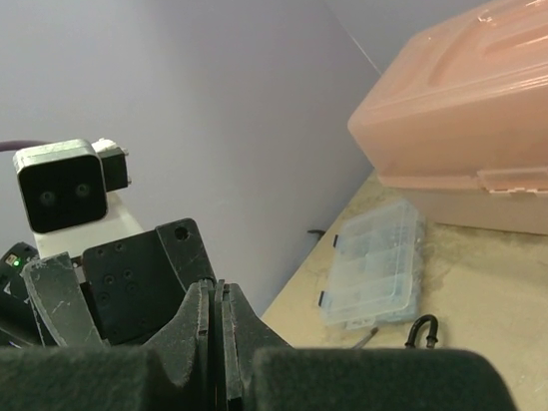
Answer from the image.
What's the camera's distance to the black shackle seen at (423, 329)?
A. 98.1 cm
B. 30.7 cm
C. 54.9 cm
C
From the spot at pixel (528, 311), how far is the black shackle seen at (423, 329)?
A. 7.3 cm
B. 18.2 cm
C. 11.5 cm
C
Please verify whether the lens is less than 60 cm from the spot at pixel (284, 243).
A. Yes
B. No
B
